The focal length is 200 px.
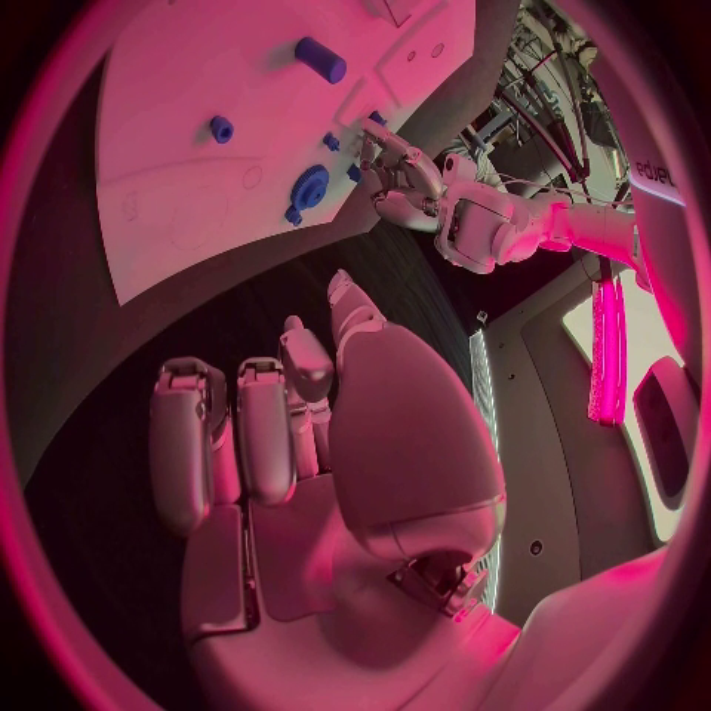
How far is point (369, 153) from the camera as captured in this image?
0.23m

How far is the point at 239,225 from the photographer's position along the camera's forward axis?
195mm

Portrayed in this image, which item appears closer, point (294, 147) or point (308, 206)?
point (294, 147)

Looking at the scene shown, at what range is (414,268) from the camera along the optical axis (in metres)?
2.03

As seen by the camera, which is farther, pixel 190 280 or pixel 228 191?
pixel 190 280

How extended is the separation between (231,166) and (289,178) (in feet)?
0.29

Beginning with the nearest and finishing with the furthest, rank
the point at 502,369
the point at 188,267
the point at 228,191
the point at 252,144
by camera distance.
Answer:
the point at 252,144, the point at 228,191, the point at 188,267, the point at 502,369

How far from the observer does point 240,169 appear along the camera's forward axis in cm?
13.6

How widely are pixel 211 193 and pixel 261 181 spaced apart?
5.9 cm

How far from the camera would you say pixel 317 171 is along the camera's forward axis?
8.40 inches

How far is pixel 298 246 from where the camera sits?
1.271 feet

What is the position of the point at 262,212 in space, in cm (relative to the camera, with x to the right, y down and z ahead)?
(-11.0, -14.3, 21.1)

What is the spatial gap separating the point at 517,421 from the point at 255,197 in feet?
6.26

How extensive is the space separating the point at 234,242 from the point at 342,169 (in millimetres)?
190

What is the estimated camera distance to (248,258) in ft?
0.89

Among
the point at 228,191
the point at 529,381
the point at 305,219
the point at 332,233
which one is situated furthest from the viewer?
the point at 529,381

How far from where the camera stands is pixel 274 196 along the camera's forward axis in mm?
205

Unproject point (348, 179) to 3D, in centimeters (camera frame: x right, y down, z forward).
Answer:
(-0.3, -25.3, 30.7)

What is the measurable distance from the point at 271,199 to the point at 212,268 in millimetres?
106

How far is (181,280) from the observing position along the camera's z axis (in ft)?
0.59

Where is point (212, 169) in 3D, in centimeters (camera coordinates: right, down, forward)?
(-11.3, -12.2, 11.2)

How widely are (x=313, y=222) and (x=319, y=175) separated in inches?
5.20

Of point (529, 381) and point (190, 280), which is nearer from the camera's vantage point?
point (190, 280)
